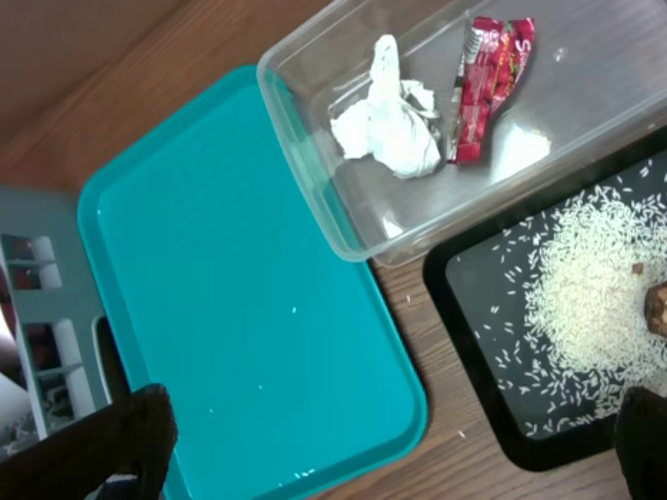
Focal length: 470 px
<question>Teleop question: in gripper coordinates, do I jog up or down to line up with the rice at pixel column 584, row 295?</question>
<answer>down</answer>
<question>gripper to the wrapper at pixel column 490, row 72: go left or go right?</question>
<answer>right</answer>
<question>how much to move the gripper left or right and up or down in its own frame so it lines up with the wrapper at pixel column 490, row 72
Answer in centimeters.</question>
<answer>7.7 to the right and 3.9 up</answer>
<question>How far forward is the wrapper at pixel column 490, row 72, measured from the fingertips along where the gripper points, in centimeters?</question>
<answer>33.0</answer>
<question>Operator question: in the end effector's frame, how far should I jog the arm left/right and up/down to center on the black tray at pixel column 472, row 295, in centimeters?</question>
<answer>6.5 to the right and 13.6 down</answer>
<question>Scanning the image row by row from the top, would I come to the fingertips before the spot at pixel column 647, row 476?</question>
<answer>Yes</answer>
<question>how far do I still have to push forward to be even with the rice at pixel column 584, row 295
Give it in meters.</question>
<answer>0.245</answer>
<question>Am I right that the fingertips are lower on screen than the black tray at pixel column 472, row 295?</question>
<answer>Yes</answer>
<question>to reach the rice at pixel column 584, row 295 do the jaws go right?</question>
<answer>Yes</answer>
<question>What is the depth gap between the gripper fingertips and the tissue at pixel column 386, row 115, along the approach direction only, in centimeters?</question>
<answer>32.7</answer>
